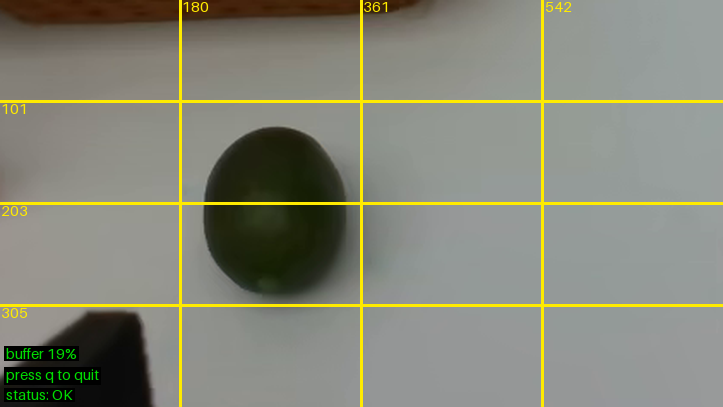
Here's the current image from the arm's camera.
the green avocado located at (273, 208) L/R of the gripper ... left
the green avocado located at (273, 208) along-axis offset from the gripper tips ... 10 inches
